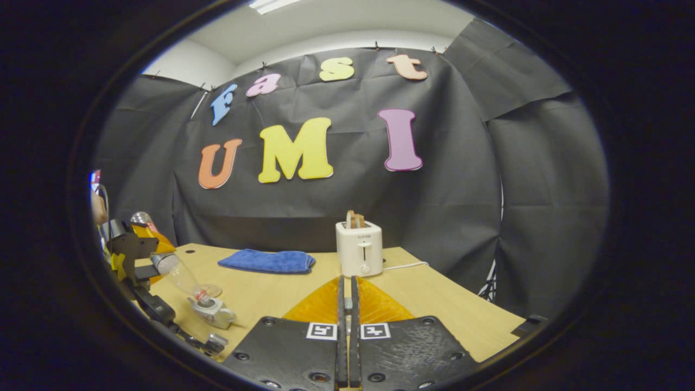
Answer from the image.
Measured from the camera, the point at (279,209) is 79.0 centimeters away.
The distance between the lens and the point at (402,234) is 77.4 centimeters.
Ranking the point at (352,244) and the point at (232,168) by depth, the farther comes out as the point at (232,168).
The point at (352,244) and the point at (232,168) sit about 80.5 centimeters from each other.
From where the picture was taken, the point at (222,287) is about 39.0 centimeters away.
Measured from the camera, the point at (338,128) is 73.5 centimeters away.
